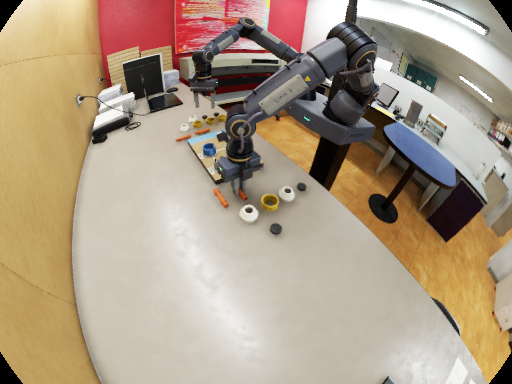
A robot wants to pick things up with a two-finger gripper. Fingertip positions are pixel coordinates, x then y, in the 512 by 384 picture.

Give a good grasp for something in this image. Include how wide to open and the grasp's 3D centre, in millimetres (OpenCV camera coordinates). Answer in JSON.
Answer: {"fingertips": [[266, 228], [284, 233]], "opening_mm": 52, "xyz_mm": [52, 104, 477]}

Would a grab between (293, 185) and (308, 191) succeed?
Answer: Yes

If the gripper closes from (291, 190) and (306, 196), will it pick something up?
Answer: No

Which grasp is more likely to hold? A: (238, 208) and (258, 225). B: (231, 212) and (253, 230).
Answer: A

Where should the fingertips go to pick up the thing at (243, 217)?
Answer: [[236, 215], [261, 217]]

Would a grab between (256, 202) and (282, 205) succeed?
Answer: Yes

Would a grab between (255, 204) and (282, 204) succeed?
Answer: Yes

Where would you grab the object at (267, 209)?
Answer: [[257, 202], [280, 207]]

